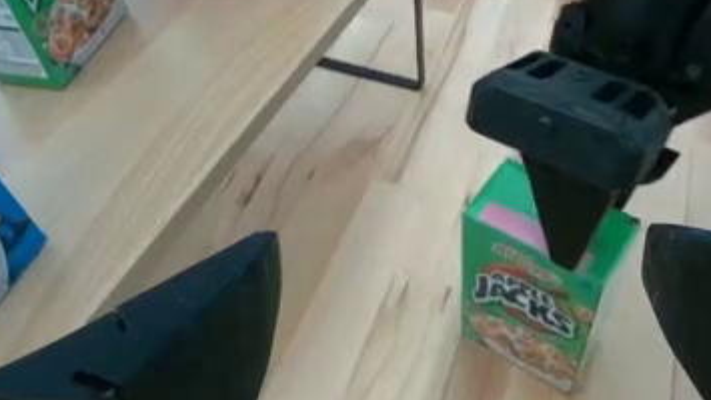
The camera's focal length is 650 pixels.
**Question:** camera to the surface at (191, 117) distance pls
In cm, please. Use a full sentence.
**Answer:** From the viewpoint of this photo, the surface at (191, 117) is 32.8 cm away.

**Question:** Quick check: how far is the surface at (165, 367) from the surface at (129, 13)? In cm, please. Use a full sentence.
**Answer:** Taking depth into account, the surface at (165, 367) and the surface at (129, 13) are 36.7 cm apart.

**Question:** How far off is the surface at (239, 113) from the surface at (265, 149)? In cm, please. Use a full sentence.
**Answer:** The surface at (265, 149) and the surface at (239, 113) are 19.8 cm apart.

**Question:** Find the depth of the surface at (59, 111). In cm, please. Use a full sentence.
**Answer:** From the lens, the surface at (59, 111) is about 34.0 cm away.

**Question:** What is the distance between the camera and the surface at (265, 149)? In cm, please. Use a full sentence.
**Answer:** The image puts the surface at (265, 149) at a depth of 52.3 cm.

